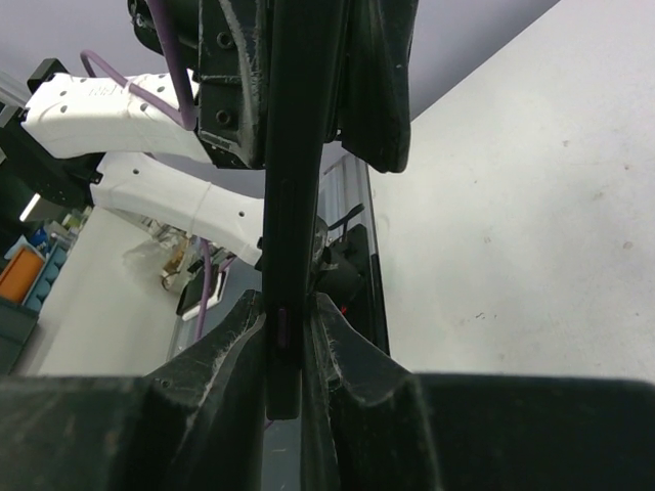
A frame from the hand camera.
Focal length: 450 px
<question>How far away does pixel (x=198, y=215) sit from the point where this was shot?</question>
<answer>about 18.6 inches</answer>
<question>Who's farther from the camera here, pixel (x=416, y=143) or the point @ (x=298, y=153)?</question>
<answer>pixel (x=416, y=143)</answer>
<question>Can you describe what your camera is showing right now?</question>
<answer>I see dark gripper fingers in front of a pale, speckled surface, with a white and black robot arm, purple cables and some clutter off to the left.</answer>
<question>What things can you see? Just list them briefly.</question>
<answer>Dark gripper fingers, a dark bar, a white and black robot arm, purple cables, a pale surface, an orange bin, clutter.</answer>
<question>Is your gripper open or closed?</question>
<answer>It looks closed, or nearly so, with the fingertips close together around a dark bar.</answer>
